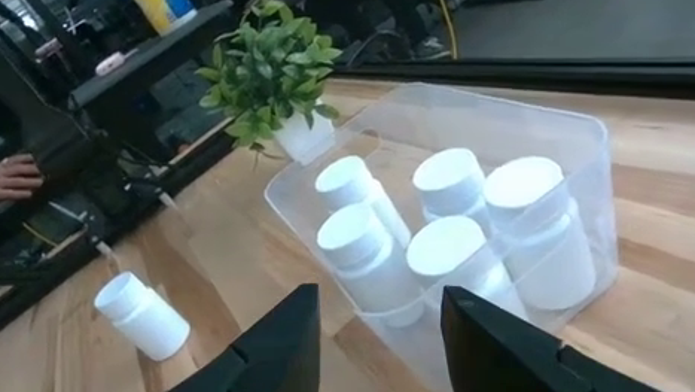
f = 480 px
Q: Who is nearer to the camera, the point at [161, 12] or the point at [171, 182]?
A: the point at [171, 182]
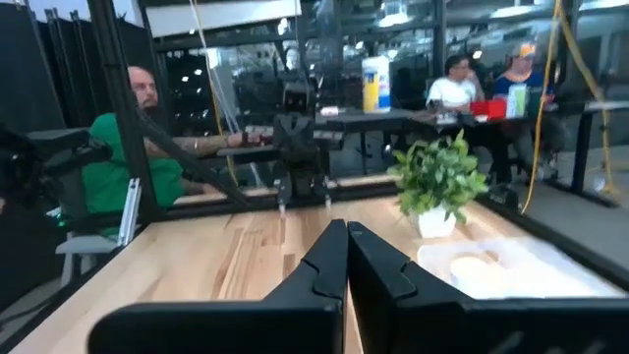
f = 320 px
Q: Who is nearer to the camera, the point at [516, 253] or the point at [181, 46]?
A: the point at [516, 253]
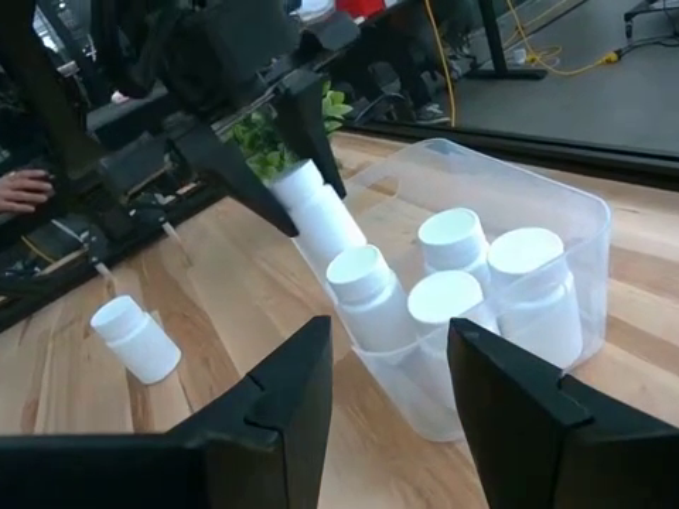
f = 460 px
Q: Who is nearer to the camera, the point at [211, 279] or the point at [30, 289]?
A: the point at [211, 279]
